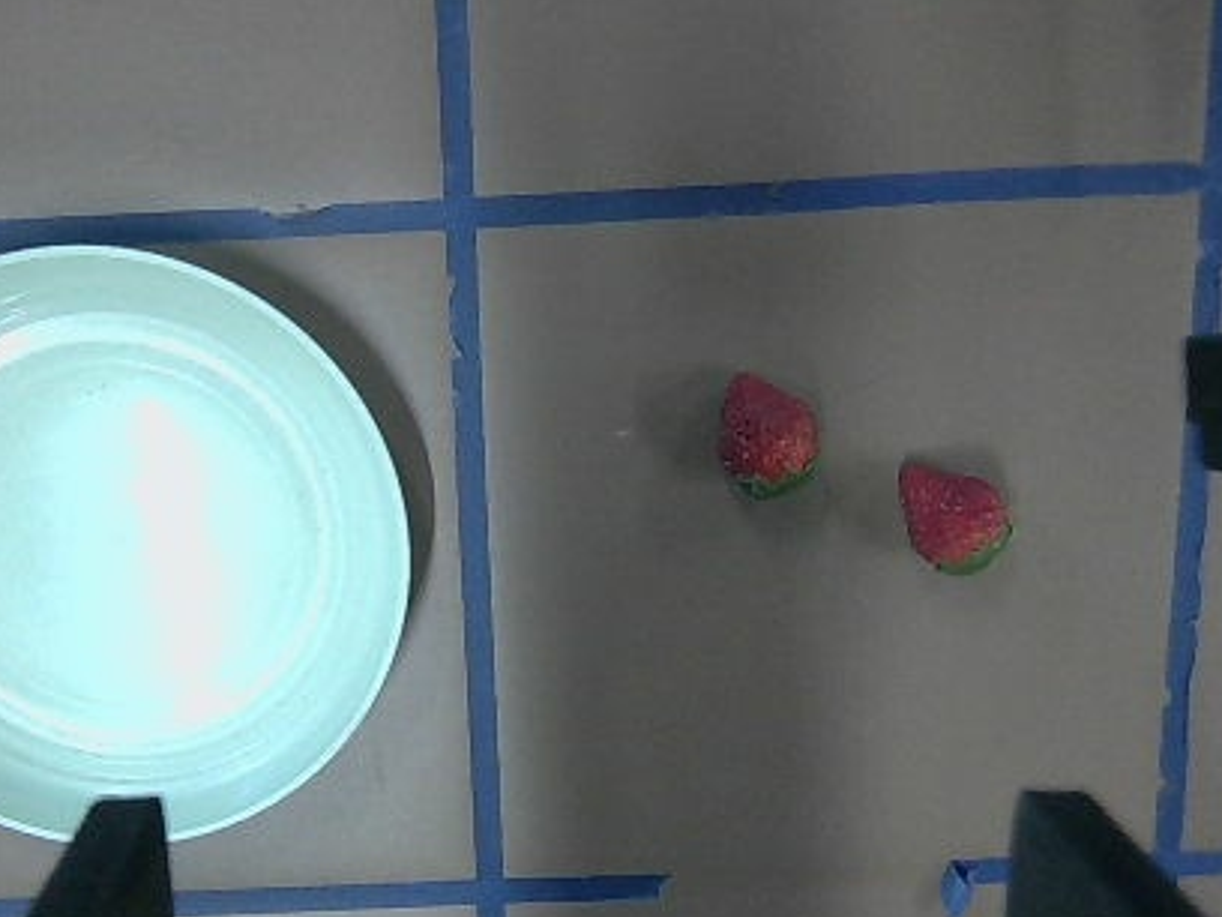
- If the camera pans right, does the pale mint plate at pixel 97,540 leave the frame later or earlier than whatever is at the centre right now?
= earlier
- Which way should the pale mint plate at pixel 97,540 slide to get closer to the centre of the photo, right or left?
= right
